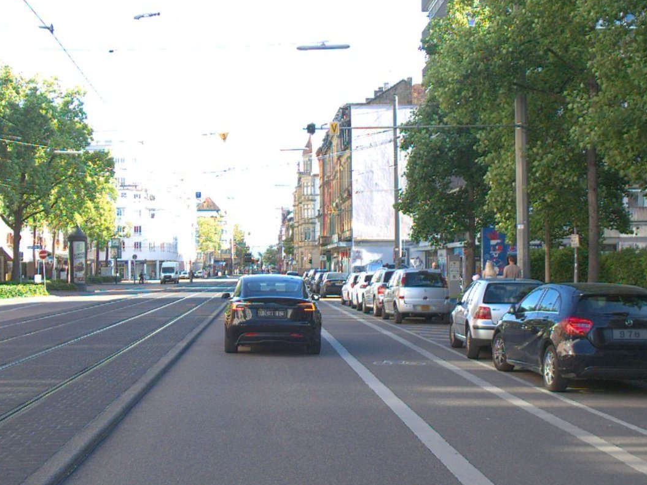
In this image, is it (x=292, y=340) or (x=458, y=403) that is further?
(x=292, y=340)

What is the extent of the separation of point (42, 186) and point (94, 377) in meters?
64.4

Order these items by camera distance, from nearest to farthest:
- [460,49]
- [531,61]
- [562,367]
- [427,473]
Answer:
[427,473] < [562,367] < [460,49] < [531,61]

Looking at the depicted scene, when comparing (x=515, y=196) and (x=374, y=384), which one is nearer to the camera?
(x=374, y=384)

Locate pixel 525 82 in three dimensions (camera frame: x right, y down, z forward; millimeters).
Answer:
(6217, -4695, 31023)

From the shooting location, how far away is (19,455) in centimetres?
810

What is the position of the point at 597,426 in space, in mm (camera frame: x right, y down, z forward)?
(2883, 1857, 10553)

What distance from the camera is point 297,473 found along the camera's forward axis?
785cm

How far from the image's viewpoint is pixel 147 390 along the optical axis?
12487mm

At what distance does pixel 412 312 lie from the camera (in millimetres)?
30201

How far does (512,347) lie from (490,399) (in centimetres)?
314

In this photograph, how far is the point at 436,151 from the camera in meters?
44.2

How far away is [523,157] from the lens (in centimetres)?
3115

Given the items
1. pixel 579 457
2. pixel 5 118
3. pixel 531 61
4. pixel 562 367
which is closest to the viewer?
pixel 579 457

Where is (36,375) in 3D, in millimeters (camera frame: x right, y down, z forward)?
(-4303, 1901, 14664)

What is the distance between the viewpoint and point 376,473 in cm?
795

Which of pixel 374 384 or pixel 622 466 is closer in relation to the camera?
pixel 622 466

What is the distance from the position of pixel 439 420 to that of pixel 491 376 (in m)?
5.03

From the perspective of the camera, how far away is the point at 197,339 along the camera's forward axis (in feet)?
74.3

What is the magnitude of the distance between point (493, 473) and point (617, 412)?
4392mm

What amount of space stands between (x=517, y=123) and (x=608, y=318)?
61.8ft

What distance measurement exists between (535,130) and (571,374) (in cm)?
2008

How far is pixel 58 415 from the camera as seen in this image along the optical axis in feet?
33.9
